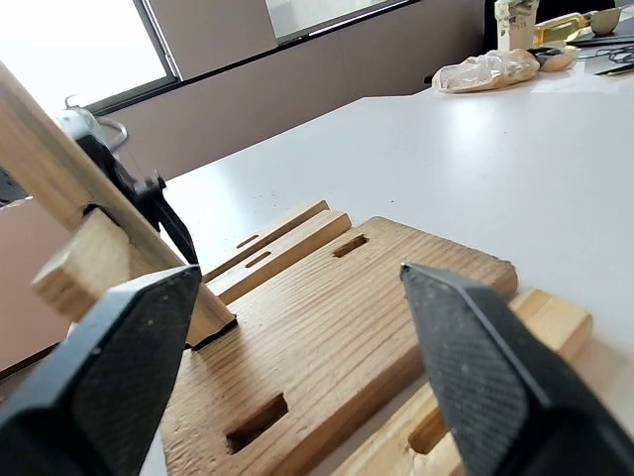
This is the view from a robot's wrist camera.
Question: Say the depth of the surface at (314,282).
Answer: Close to 8.6 inches.

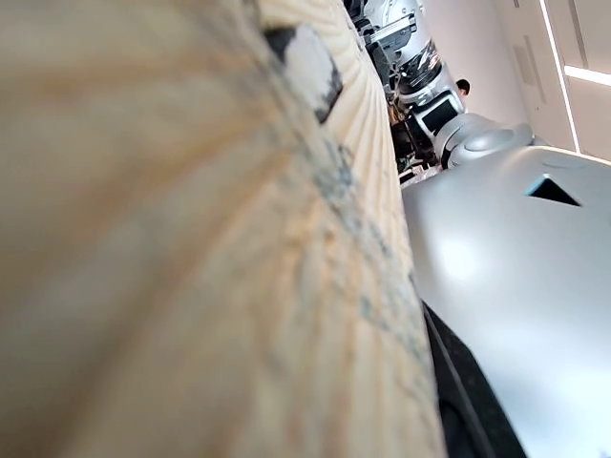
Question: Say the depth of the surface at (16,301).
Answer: Close to 1.4 inches.

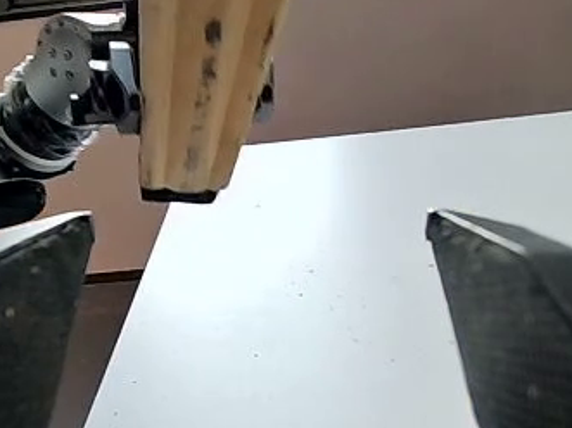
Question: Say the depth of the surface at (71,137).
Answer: Close to 15.2 inches.

